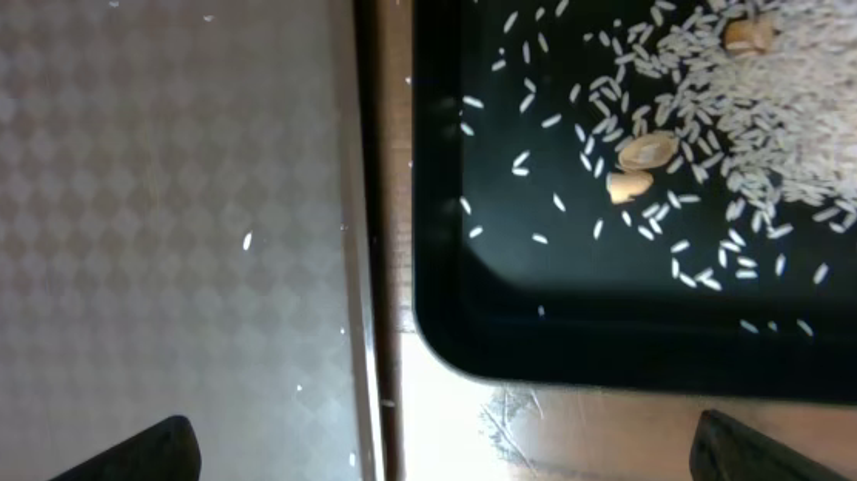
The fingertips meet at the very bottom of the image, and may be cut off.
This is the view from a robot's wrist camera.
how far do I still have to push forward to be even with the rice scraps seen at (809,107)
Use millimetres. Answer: Estimated 100 millimetres.
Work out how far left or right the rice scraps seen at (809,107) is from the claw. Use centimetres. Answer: 12.3 centimetres to the right to line up with the rice scraps seen at (809,107).
